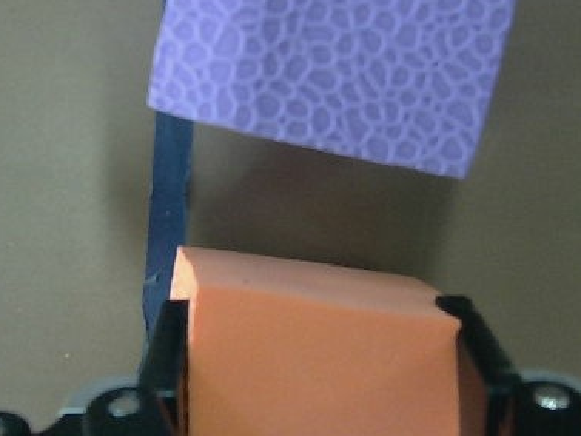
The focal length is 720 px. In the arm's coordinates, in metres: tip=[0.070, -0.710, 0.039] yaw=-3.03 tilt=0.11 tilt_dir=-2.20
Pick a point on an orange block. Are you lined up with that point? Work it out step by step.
Orange block: at (325, 413)
Where the gripper would land: (317, 338)
Error right in the picture: about -0.002 m
Error up in the picture: about -0.004 m
Picture right, in the arm's axes = (cos(yaw), sin(yaw)) = (cos(-3.03), sin(-3.03)) = (-0.994, -0.111)
Picture up, in the arm's axes = (-sin(yaw), cos(yaw)) = (0.111, -0.994)
Move = error right * picture right + error up * picture up = -0.002 * (-0.994, -0.111) + (-0.004) * (0.111, -0.994) = (0.002, 0.004) m
New position = tip + move = (0.070, -0.710) + (0.002, 0.004) = (0.072, -0.706) m
Length of the move = sqrt(0.002^2 + 0.004^2) = 0.004 m
Lined up (within 0.02 m)? 0.004 < 0.02, so yes
